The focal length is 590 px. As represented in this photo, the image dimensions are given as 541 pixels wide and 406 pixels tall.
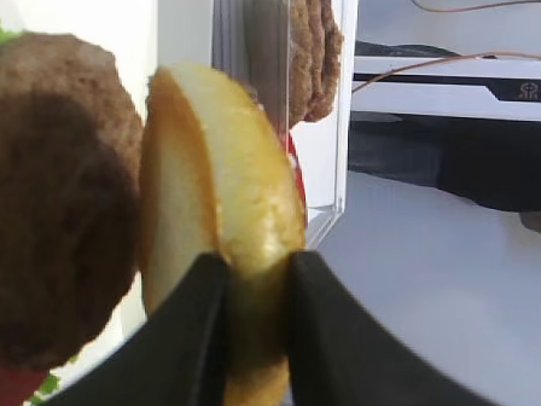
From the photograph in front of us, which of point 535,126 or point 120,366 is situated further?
point 535,126

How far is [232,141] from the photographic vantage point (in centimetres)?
11.9

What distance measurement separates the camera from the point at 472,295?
1527 millimetres

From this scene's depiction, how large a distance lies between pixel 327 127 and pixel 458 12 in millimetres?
904

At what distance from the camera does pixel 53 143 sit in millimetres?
144

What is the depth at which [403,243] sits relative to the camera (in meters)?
1.56

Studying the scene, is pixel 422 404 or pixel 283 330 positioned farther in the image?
pixel 283 330

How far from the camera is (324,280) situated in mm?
103

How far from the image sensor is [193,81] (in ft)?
0.44

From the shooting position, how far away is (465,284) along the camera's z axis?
1527 mm

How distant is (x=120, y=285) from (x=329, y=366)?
0.373ft

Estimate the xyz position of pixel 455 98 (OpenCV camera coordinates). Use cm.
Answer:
(32.9, -18.6, 106.2)

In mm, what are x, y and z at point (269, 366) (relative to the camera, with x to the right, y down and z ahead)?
(0, 31, 114)

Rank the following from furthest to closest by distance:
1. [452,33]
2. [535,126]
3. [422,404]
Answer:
[452,33] > [535,126] > [422,404]

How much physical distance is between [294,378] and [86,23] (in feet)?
0.54

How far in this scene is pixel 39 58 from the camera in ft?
0.46

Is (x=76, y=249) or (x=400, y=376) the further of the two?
(x=76, y=249)

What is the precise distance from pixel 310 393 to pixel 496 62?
41.31 inches

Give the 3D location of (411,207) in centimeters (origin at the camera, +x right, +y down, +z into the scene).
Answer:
(35.9, 1.0, 152.5)

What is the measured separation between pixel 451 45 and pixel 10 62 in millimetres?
1199

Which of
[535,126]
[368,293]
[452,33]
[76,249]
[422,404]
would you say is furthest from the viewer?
[368,293]

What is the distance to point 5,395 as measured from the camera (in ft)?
0.51

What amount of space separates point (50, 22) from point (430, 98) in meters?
0.96
